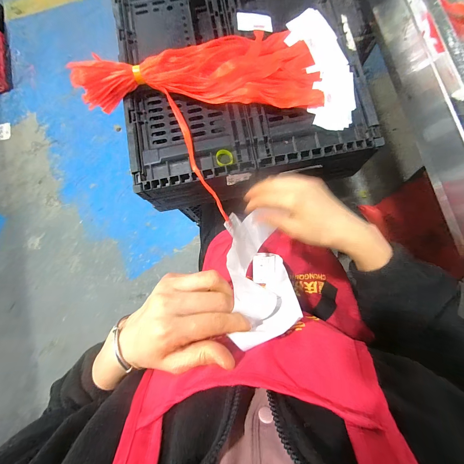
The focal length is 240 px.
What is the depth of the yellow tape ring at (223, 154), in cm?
38.0
